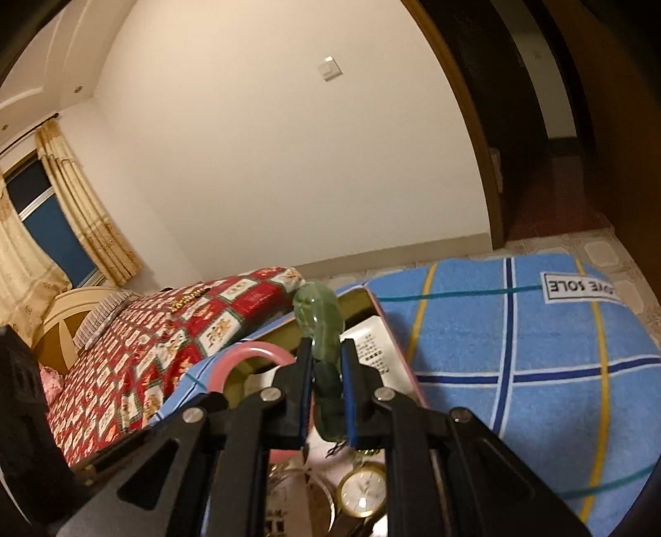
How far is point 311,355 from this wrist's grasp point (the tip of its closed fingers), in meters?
0.03

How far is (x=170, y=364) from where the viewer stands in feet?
1.22

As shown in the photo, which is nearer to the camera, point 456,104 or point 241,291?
point 241,291

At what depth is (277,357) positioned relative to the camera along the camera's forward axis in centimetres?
14.4

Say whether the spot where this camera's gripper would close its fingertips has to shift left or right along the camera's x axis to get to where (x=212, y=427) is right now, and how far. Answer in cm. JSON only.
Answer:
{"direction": "left", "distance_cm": 3.6}

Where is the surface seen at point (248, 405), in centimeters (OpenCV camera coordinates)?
(-2.3, 3.9, 7.1)

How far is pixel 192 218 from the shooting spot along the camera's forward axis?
68.58 inches

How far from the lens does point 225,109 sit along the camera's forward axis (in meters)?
1.06

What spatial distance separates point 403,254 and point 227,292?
101.3cm

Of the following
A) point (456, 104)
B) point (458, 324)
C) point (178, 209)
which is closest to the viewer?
point (458, 324)

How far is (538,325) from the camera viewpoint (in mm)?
132

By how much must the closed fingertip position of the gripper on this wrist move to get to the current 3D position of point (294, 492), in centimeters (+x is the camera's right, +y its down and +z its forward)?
(-2.1, 11.4, 0.6)

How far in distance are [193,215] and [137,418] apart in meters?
1.74

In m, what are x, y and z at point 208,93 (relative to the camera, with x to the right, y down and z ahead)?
(-0.632, -1.047, 1.006)

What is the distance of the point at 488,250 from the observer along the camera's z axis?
107.1cm

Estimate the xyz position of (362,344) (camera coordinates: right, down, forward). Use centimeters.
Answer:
(3.4, 5.4, 21.2)

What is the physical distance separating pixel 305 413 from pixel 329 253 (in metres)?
1.43

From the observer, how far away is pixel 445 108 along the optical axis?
0.74m

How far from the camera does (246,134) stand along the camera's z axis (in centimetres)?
113.2

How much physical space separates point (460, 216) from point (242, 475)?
1.24 metres

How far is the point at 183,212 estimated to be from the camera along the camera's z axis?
1.74 m

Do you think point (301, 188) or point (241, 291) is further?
point (301, 188)

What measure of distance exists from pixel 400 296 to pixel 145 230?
7.745 feet

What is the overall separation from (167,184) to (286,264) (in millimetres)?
1154

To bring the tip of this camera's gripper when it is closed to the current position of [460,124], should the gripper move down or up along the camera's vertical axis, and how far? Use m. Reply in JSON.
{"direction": "up", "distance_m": 0.671}

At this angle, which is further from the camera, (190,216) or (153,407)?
(190,216)

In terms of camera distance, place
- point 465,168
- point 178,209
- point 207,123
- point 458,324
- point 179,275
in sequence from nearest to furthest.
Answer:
point 458,324 < point 465,168 < point 207,123 < point 178,209 < point 179,275
